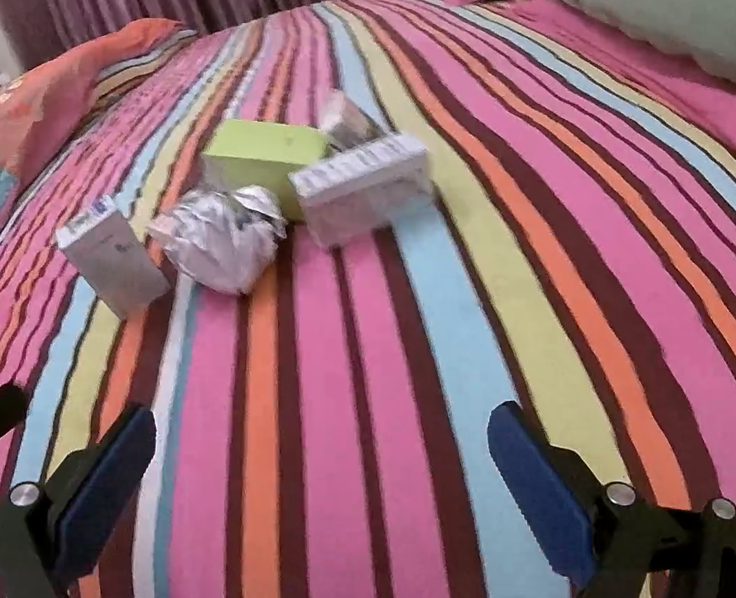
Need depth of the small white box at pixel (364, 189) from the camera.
9.7 inches.

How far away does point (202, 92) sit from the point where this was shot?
23.6 inches.

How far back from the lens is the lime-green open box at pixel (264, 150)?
10.4 inches.

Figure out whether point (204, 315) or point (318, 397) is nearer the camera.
Point (318, 397).

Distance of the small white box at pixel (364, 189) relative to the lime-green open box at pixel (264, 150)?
3.0 inches.

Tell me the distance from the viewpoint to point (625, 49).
15.7 inches.

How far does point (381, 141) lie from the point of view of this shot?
10.0 inches.

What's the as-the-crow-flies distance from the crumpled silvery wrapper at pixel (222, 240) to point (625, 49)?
21.0 inches.

